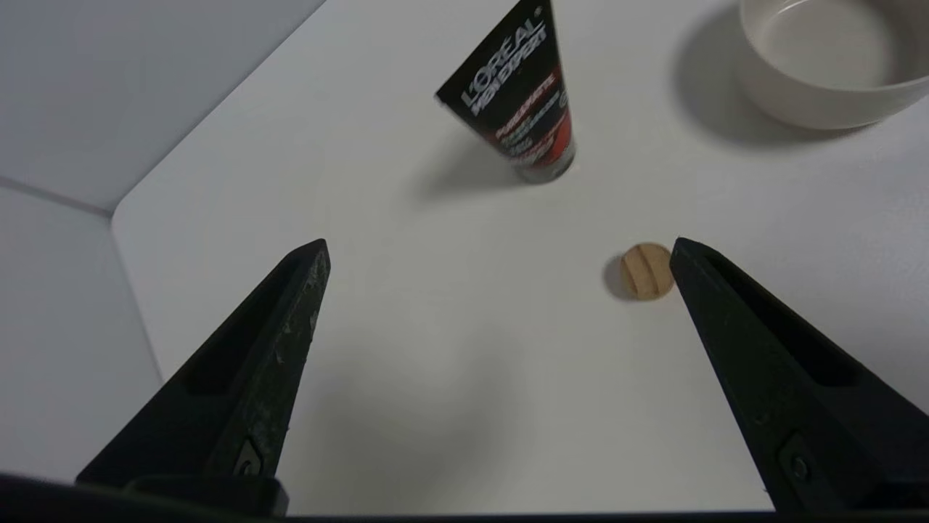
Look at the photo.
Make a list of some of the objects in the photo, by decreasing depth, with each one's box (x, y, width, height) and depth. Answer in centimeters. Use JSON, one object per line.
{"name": "white bowl", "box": [737, 0, 192, 129], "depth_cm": 28.3}
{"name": "small wooden knob", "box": [620, 243, 54, 57], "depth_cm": 27.4}

